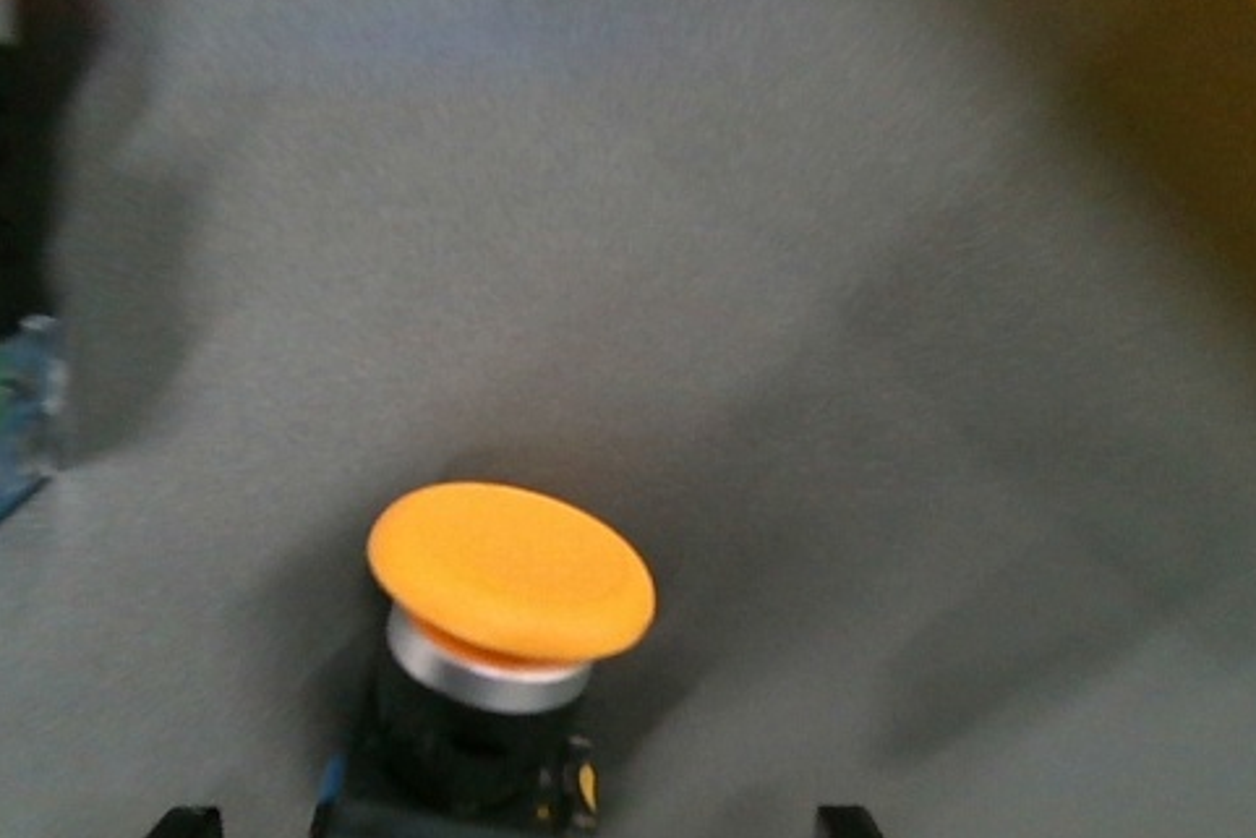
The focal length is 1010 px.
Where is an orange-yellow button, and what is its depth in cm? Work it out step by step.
Position in the image: (497, 567)
Edge pixels: (370, 546), (654, 602)
Span in pixels = √((654 - 370)² + (602 - 546)²) = 289 px
Real span ≈ 4.1 cm
Distance from the camera = focal length · real span / span in pixels = 1010 · 4.1 / 289 = 14.3 cm
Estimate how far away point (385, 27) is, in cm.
12.9
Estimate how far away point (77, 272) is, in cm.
13.6
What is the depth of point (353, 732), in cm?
15.7
